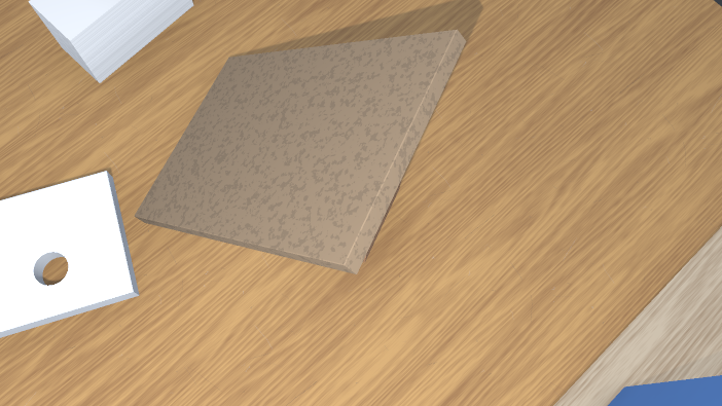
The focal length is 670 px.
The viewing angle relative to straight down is 18 deg.
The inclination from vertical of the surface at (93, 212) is 90 deg.
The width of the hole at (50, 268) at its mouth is 2.4 cm.
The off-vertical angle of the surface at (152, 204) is 47 deg.
